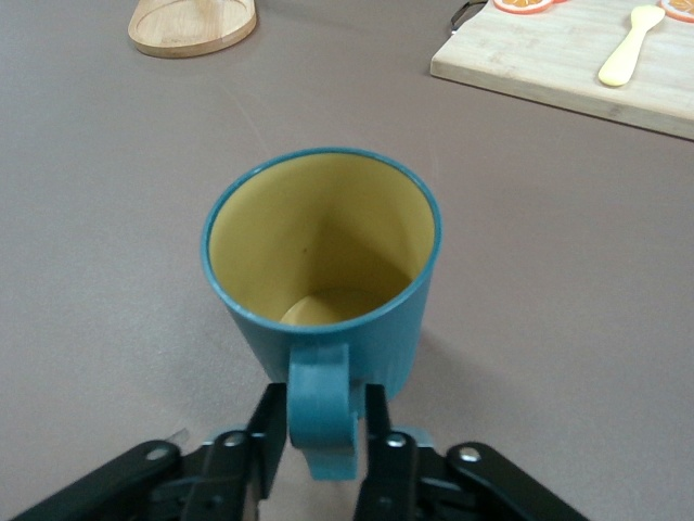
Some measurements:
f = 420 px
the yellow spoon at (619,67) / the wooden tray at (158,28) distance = 44.5 cm
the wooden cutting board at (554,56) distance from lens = 35.8 cm
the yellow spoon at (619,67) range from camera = 33.4 cm
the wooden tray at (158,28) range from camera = 44.4 cm
